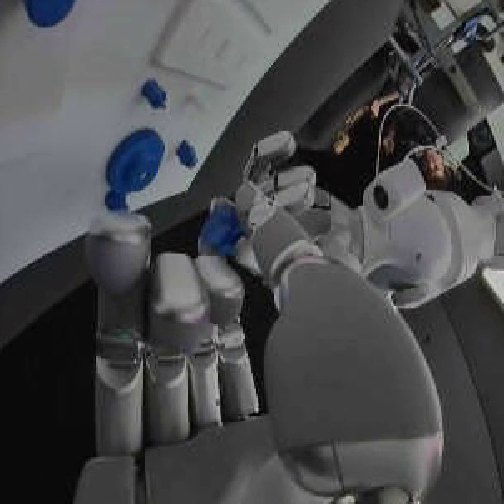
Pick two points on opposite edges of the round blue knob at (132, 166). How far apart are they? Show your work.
True size ≈ 5.5 cm
Edges: (119, 192), (151, 130)
Apparent size = √((151 − 119)² + (192 − 130)²) = 70 px
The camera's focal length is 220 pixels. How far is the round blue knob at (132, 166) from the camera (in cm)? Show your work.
Depth = focal length × true size ÷ apparent size = 220 × 5.5 ÷ 70 = 17.3 cm
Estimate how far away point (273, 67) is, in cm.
23.8
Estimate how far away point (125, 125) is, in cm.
14.5
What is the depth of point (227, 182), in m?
0.510
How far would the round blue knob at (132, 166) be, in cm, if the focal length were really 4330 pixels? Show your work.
Depth = focal length × true size ÷ apparent size = 4330 × 5.5 ÷ 70 = 340.2 cm
